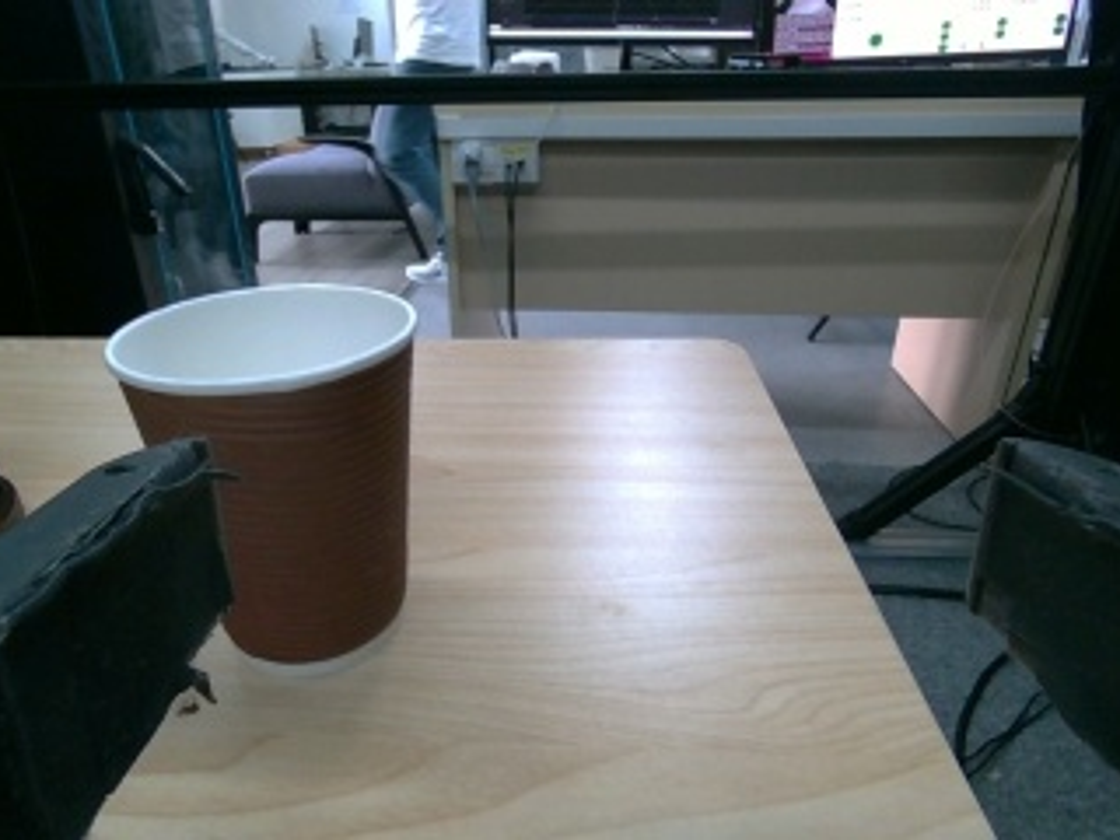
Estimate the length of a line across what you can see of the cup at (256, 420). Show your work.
Actual size: about 12.0 cm
Edges: (248, 651), (262, 287)
Apparent size = sqrt((262 - 248)^2 + (651 - 287)^2) = 364 px
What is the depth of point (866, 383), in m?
2.04
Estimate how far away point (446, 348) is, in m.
0.52
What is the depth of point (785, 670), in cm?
24.6
